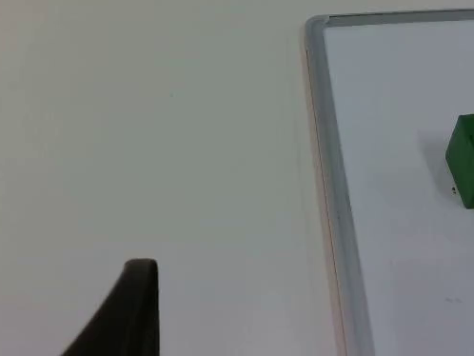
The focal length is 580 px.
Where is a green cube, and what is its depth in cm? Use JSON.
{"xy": [460, 151], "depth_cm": 42.5}
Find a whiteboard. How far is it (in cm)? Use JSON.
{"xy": [392, 80], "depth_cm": 51.5}
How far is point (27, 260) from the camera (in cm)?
42.8
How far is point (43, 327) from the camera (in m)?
0.39
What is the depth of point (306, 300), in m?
0.39
